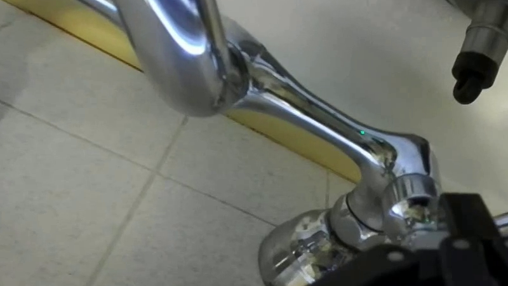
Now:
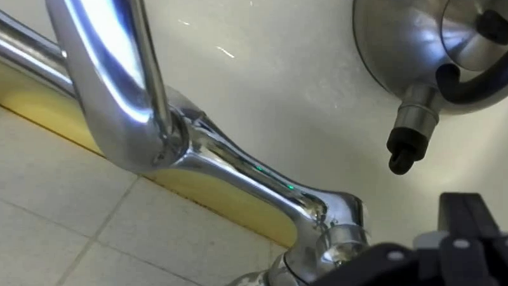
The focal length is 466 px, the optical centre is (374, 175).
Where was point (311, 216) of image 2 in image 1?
[379, 163]
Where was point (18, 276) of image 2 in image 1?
[87, 212]
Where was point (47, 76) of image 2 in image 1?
[93, 4]
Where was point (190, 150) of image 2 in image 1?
[251, 89]
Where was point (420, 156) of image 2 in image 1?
[488, 84]
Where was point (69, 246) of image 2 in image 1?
[133, 180]
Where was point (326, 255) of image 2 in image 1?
[395, 209]
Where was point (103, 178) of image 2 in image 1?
[161, 104]
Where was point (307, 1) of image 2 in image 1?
out of view
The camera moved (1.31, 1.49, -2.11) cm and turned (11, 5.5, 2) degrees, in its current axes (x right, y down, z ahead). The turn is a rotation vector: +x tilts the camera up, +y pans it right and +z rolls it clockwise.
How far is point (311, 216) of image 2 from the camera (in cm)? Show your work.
Match in image 1: (379, 163)
Lens distortion: small
With the camera's turn undone = (379, 163) rotated by (-11, -5.5, -2) degrees = (335, 254)
Parallax in y = 254 − 216 = 38 px
Pixels from centre = 254 − 175 = 79 px
Depth = (focal length × move down − pixels from centre × move ahead) ÷ parallax = (466 × 1.49 − 79 × (-2.11)) ÷ 38 = (694.34 − (-166.69)) ÷ 38 = 861.03 ÷ 38 = 22.7 cm
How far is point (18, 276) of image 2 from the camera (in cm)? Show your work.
Match in image 1: (87, 212)
Lens distortion: small
With the camera's turn undone = (87, 212) rotated by (-11, -5.5, -2) degrees = (12, 323)
Parallax in y = 323 − 276 = 47 px
Pixels from centre = 323 − 175 = 148 px
Depth = (focal length × move down − pixels from centre × move ahead) ÷ parallax = (466 × 1.49 − 148 × (-2.11)) ÷ 47 = (694.34 − (-312.28)) ÷ 47 = 1006.62 ÷ 47 = 21.4 cm
